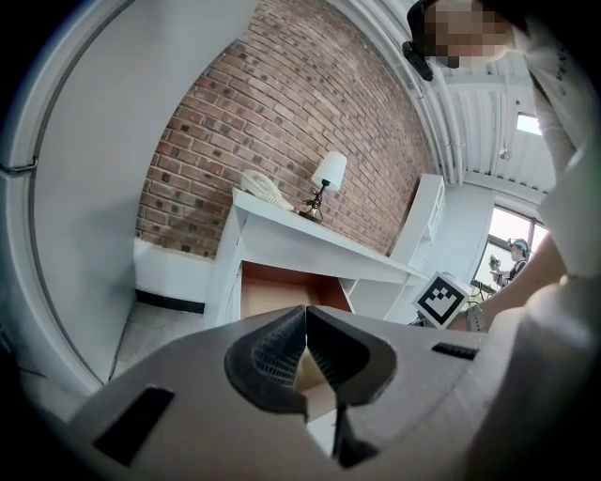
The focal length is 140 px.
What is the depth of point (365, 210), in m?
1.11
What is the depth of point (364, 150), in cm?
88.9
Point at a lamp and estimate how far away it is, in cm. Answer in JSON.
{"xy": [329, 176], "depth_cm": 64.6}
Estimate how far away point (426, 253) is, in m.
1.69
